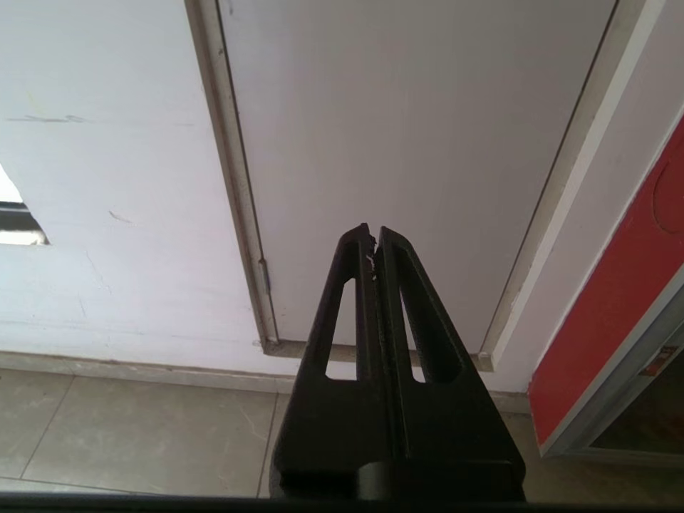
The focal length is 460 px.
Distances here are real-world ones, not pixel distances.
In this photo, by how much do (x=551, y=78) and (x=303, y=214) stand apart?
450 mm

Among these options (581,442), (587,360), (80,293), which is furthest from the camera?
(80,293)

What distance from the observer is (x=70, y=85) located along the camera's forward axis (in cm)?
67.8

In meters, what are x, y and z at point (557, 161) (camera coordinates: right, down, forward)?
(0.340, -0.150, 0.735)

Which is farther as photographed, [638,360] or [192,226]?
[192,226]

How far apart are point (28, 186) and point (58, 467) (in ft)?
2.42

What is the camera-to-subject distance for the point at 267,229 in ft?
2.92

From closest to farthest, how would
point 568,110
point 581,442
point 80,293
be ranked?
point 568,110 < point 581,442 < point 80,293

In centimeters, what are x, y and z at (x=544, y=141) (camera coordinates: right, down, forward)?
(30.8, -17.5, 71.0)

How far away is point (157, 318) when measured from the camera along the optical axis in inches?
42.72

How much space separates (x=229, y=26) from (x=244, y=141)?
0.585 feet

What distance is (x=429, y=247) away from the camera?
88.8 cm

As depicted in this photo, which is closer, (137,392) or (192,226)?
(192,226)

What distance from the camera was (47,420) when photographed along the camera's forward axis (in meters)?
1.21

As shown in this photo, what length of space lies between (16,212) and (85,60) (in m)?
0.47

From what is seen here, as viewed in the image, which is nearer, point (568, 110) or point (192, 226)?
point (568, 110)

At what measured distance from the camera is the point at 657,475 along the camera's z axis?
111.5 centimetres

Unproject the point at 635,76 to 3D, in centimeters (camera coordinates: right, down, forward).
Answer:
(37.7, -23.2, 60.1)

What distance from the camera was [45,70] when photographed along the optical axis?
0.66 m

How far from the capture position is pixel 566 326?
0.93 metres

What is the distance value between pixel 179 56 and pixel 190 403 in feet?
3.06

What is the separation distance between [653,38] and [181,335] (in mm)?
1062

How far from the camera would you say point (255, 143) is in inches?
29.81
